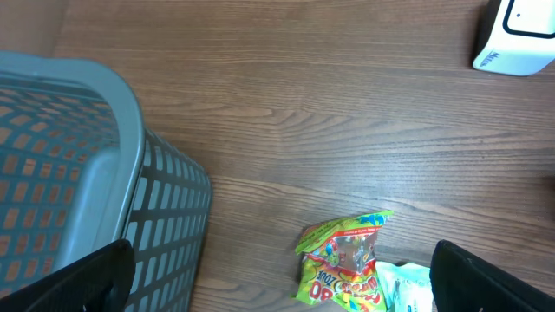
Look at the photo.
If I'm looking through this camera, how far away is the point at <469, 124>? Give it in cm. ~42.9 cm
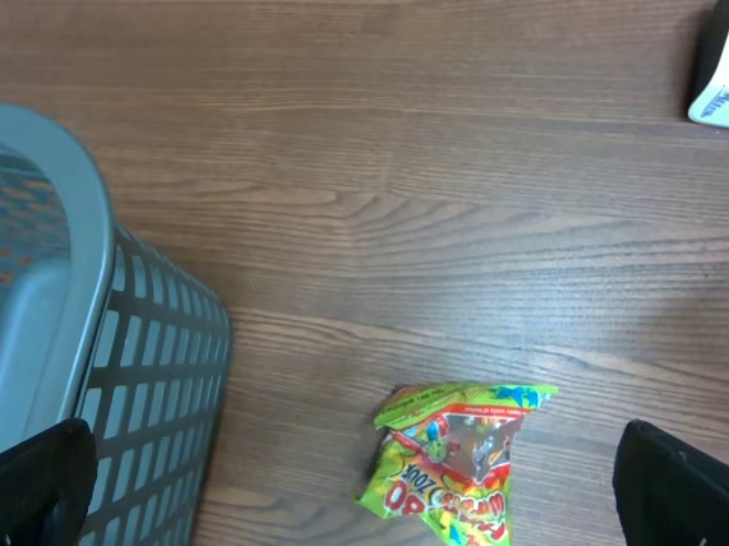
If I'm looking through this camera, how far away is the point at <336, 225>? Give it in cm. ~47.6 cm
